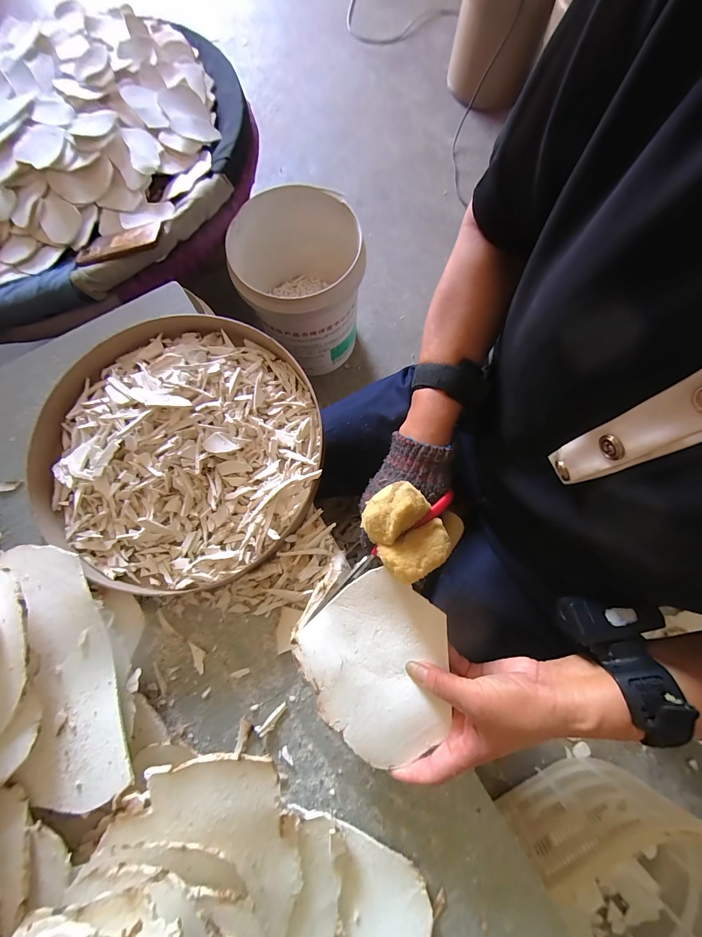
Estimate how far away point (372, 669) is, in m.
0.289
